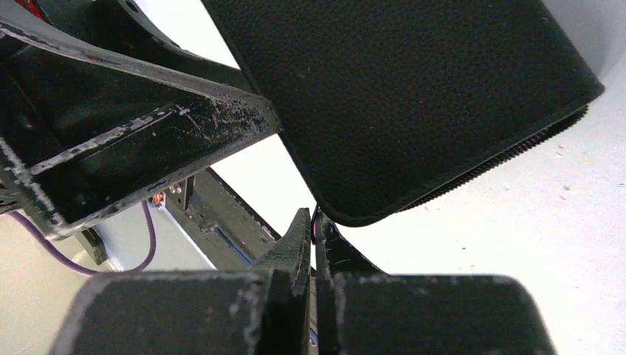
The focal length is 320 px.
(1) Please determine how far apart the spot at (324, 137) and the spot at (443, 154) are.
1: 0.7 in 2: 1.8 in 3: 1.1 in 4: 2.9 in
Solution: 2
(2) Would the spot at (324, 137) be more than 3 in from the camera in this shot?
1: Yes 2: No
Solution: 1
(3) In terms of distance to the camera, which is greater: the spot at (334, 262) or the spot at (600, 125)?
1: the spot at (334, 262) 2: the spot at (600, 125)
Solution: 2
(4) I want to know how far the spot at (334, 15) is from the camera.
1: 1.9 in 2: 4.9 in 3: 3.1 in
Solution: 2
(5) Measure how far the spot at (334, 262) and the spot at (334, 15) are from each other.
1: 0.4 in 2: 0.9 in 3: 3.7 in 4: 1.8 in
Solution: 3
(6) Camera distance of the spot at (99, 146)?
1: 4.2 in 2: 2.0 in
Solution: 1
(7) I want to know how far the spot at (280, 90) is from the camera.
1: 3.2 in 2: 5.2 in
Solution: 2
